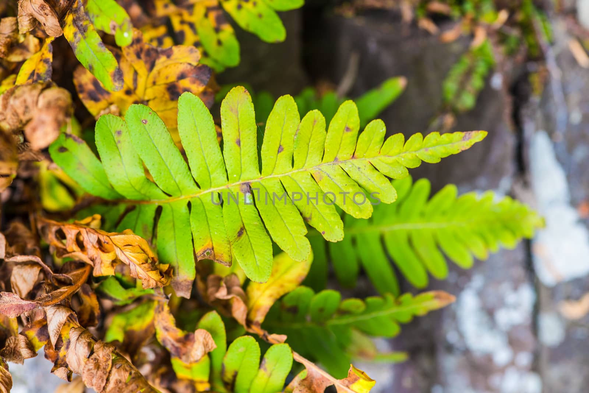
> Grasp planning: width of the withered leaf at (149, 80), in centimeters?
That'd be about 3.7 cm.
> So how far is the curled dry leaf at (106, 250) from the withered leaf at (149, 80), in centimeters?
The distance is about 6.4 cm.
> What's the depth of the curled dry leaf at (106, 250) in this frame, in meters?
0.168 m.
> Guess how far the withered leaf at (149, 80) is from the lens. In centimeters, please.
It's 18.2 cm away.
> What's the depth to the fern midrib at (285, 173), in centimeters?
17.0 cm from the camera.
